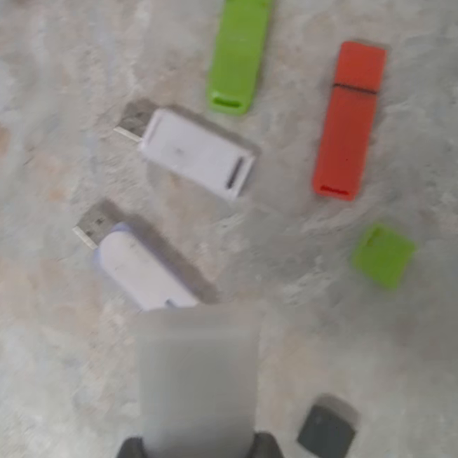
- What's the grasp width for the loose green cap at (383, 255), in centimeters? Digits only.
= 1.9
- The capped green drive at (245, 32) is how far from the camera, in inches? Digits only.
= 7.5
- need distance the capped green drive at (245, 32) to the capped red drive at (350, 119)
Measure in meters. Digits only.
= 0.053
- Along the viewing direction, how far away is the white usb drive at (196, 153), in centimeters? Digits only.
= 18.7
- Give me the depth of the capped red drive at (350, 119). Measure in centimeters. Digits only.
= 18.3
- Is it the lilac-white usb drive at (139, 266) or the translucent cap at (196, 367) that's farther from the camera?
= lilac-white usb drive
